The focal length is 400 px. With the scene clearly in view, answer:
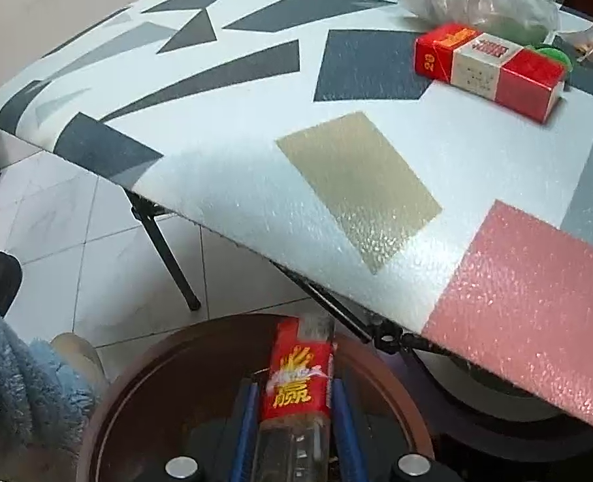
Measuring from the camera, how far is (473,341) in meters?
0.123

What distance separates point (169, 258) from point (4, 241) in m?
0.719

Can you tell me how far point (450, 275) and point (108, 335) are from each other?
728mm

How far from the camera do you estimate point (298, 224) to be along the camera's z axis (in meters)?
0.160

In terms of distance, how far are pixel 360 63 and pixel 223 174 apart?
131 mm

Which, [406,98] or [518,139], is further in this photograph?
[406,98]

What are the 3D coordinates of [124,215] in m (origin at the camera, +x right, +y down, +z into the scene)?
(-0.416, -0.070, 0.916)

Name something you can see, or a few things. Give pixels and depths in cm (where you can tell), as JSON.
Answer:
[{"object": "brown trash bin", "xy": [138, 397], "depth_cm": 28.7}, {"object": "clear plastic bottle", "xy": [292, 436]}]

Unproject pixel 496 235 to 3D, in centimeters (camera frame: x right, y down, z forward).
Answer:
(7.7, -0.4, 14.2)

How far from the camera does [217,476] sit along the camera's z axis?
0.073 m

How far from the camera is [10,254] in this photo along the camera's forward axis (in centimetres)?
89.9

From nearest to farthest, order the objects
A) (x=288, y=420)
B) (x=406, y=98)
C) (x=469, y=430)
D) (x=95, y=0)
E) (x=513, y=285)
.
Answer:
(x=288, y=420), (x=513, y=285), (x=406, y=98), (x=469, y=430), (x=95, y=0)

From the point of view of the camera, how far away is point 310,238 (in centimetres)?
15.5

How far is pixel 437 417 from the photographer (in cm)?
37.9

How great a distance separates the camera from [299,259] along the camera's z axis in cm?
15.4

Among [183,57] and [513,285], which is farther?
[183,57]

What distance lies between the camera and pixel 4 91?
36.5 centimetres

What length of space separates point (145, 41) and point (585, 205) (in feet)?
1.255
